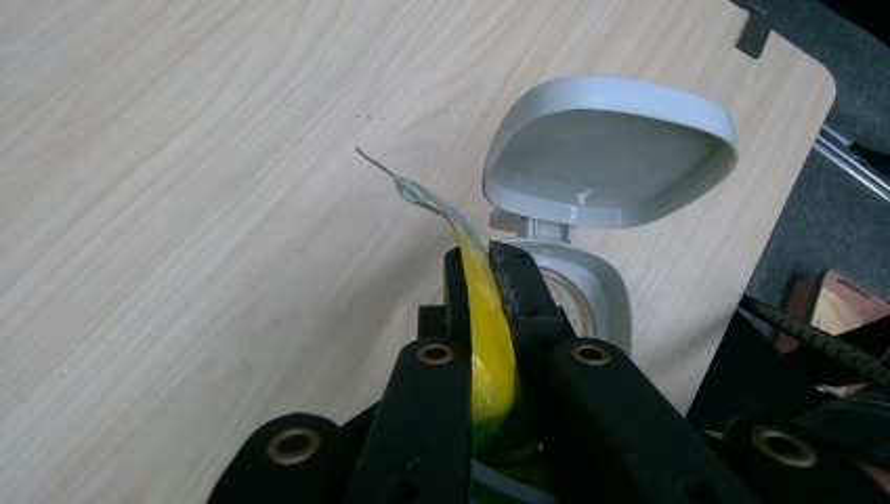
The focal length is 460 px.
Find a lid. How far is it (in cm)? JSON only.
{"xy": [613, 148], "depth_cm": 15.0}
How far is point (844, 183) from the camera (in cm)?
109.5
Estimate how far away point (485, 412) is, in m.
0.077
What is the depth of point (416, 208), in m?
0.295
